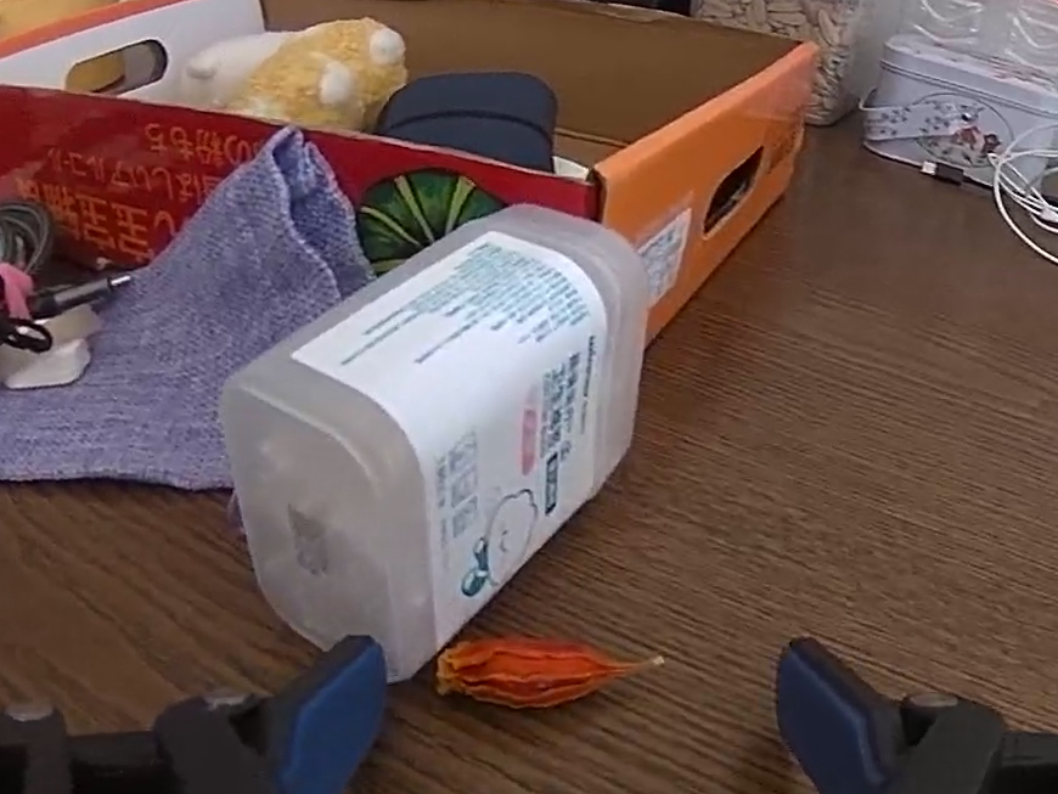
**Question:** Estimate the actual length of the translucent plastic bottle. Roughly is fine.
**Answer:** It measures roughly 10 cm.

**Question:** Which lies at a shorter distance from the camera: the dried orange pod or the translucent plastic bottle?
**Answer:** That would be the translucent plastic bottle.

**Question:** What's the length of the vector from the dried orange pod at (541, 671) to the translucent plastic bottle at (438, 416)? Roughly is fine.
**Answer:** Looks like 5 cm.

